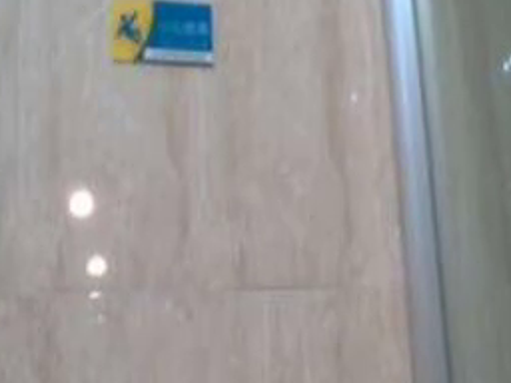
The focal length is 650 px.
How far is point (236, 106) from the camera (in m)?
0.75
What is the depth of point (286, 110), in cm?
76.2
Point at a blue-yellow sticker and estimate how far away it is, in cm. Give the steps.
Position in the image: (154, 30)
Endpoints: (110, 30), (212, 33)
Size in the image = sqrt((212 - 110)**2 + (33 - 30)**2) = 102 px
True size ~ 11.5 cm
Depth = focal length * true size / size in the image = 650 * 11.5 / 102 = 73.3 cm
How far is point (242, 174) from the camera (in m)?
0.73
